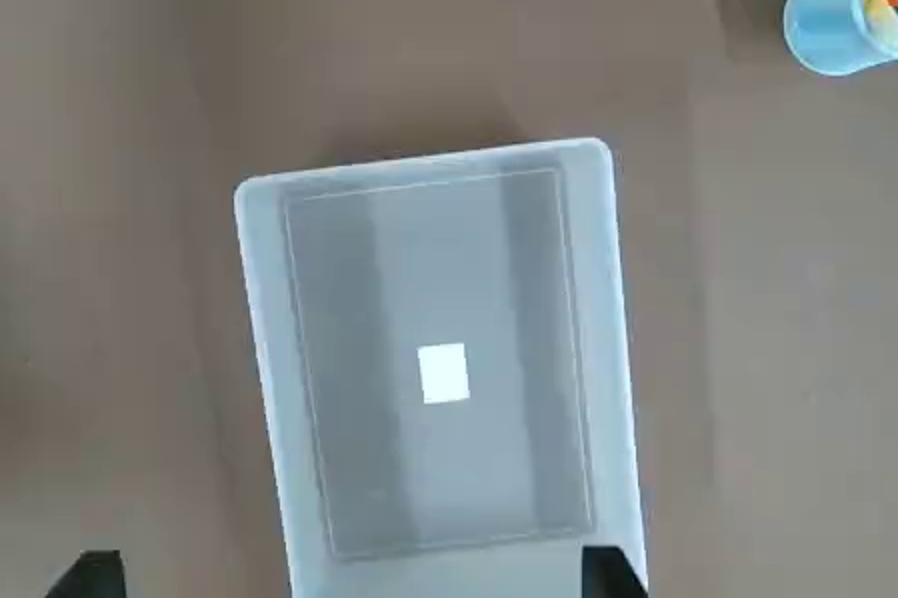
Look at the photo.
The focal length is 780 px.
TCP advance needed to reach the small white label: 44.2 cm
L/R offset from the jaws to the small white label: Right: 3.8 cm
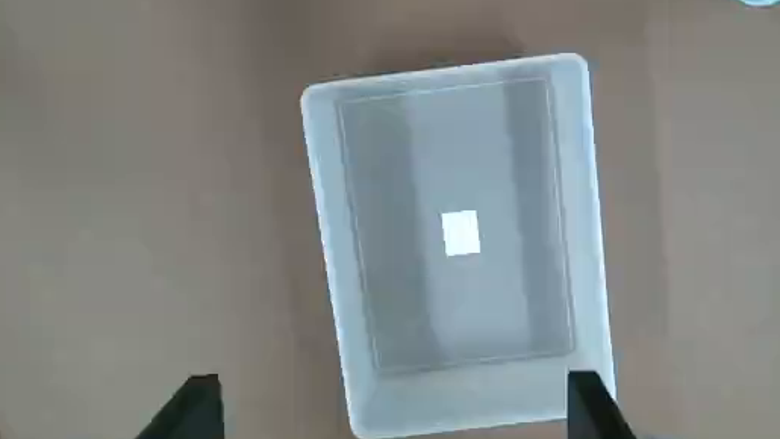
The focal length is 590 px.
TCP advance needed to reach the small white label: 44.2 cm
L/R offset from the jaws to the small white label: Right: 3.8 cm
